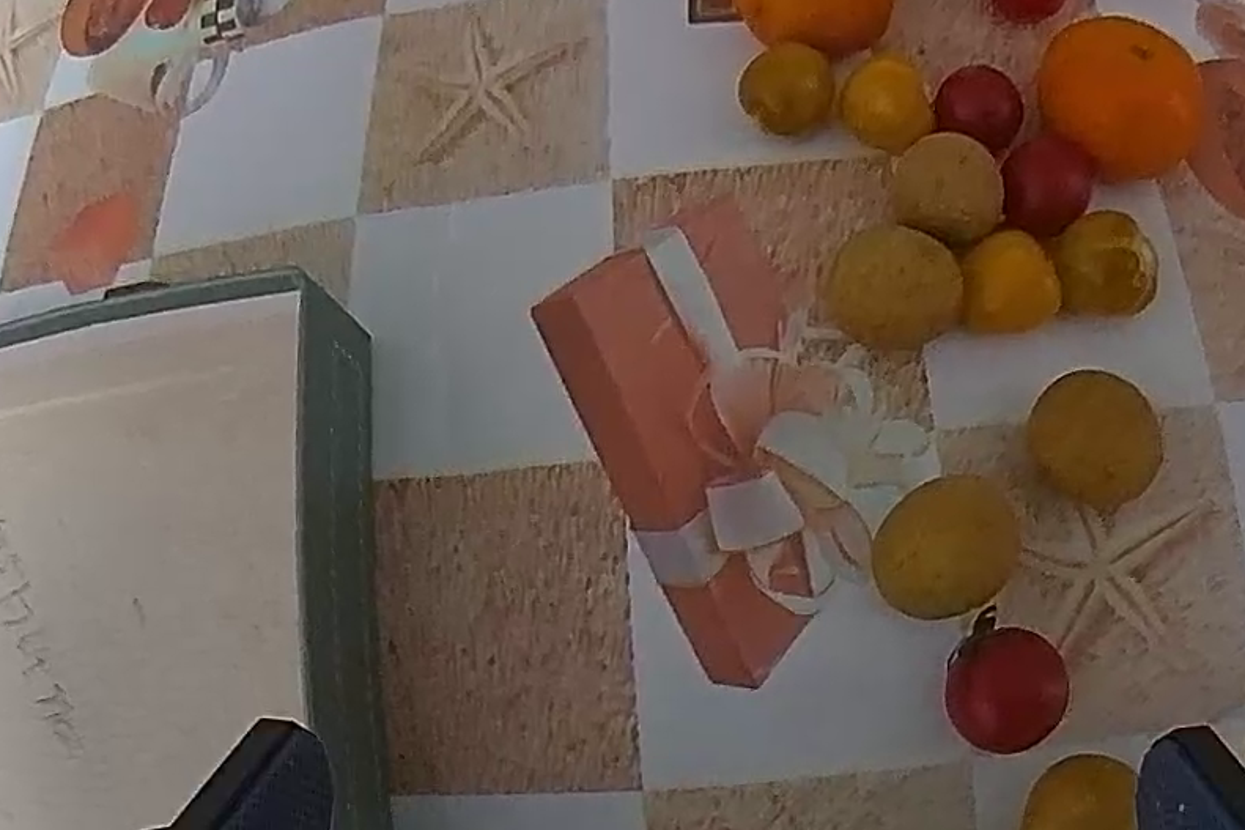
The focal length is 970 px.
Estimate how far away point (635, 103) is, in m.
0.220
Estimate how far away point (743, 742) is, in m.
0.179
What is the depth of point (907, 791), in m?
0.175
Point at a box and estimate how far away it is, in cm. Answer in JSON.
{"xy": [32, 564], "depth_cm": 19.0}
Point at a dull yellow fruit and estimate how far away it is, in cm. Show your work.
Pixel: (942, 556)
Edge pixels: (872, 556), (1019, 538)
Span in the image = √((1019 - 872)² + (556 - 538)²) = 148 px
Real span ≈ 2.7 cm
Depth = focal length · real span / span in the image = 970 · 2.7 / 148 = 17.7 cm
